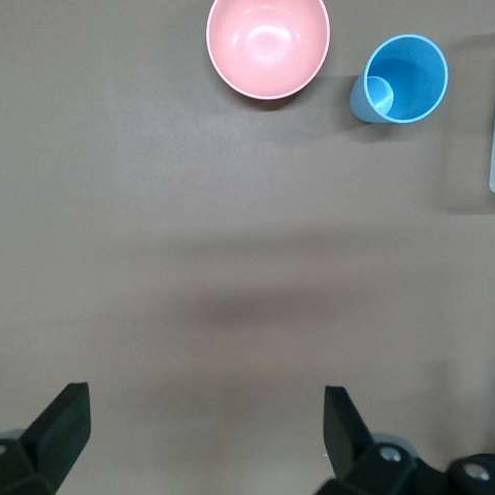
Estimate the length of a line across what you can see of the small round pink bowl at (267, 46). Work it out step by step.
Actual span ≈ 13.1 cm
Opposite edges: (208, 50), (327, 50)
Span in pixels = 327 − 208 = 119 px
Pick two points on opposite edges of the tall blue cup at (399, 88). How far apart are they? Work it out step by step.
Actual span ≈ 9.5 cm
Opposite edges: (399, 35), (399, 123)
Span in pixels = 123 − 35 = 88 px
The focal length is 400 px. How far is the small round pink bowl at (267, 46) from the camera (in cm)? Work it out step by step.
Distance from the camera = focal length × actual span ÷ span in pixels = 400 × 13.1 ÷ 119 = 44.0 cm
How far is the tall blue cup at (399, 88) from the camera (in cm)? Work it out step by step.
Distance from the camera = focal length × actual span ÷ span in pixels = 400 × 9.5 ÷ 88 = 43.2 cm
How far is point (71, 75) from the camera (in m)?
0.490
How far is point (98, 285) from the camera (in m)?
0.537
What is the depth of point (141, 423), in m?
0.575
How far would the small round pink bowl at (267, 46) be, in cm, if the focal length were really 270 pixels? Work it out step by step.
Distance from the camera = focal length × actual span ÷ span in pixels = 270 × 13.1 ÷ 119 = 29.7 cm
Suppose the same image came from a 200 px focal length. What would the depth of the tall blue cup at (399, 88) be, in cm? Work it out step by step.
Distance from the camera = focal length × actual span ÷ span in pixels = 200 × 9.5 ÷ 88 = 21.6 cm
